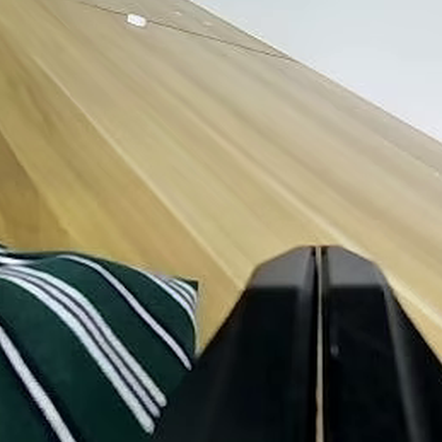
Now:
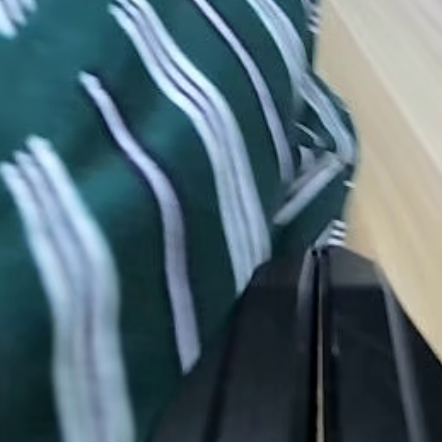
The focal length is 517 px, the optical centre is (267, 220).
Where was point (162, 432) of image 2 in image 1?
on the gripper
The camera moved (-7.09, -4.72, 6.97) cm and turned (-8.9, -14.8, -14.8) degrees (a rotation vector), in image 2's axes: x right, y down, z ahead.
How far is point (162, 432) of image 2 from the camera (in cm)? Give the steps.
Same point in image 1: it moves with the camera, so can't triangulate
Depth by eye ≈ 6.1 cm
